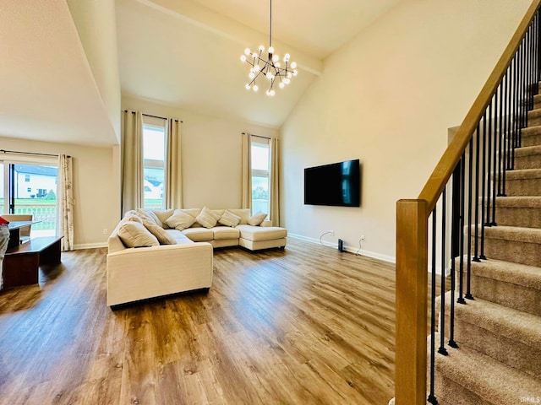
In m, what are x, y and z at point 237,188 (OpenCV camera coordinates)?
(-1.01, -0.42, 6.98)

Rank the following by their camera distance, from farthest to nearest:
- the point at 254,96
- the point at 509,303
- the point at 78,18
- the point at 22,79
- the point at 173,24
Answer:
the point at 254,96 → the point at 173,24 → the point at 22,79 → the point at 78,18 → the point at 509,303

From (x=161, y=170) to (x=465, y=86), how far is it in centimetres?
637

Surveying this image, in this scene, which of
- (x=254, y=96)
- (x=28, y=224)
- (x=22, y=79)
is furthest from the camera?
(x=254, y=96)

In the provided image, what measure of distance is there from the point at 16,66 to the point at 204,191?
4504mm

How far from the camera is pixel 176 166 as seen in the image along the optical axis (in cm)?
596

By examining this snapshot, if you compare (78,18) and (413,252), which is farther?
(78,18)

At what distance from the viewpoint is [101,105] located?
120 inches

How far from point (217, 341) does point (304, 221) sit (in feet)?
15.8

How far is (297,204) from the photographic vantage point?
6801 mm

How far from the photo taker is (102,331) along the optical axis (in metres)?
2.06

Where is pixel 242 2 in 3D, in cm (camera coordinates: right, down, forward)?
(-51, -357, 411)

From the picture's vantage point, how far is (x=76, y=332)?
2043mm

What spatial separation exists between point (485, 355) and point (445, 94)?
3.84 meters

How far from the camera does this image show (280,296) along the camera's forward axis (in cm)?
281

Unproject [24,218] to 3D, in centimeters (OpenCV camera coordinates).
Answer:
(-453, 30, 423)

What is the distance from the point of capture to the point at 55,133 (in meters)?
4.30

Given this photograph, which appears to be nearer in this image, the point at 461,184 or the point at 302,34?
the point at 461,184

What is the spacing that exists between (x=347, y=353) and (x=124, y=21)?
19.9ft

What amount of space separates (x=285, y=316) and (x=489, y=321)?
5.34ft

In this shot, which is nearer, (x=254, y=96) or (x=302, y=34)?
(x=302, y=34)

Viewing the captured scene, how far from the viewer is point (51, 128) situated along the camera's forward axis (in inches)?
157

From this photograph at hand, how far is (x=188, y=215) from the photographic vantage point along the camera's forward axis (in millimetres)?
5539
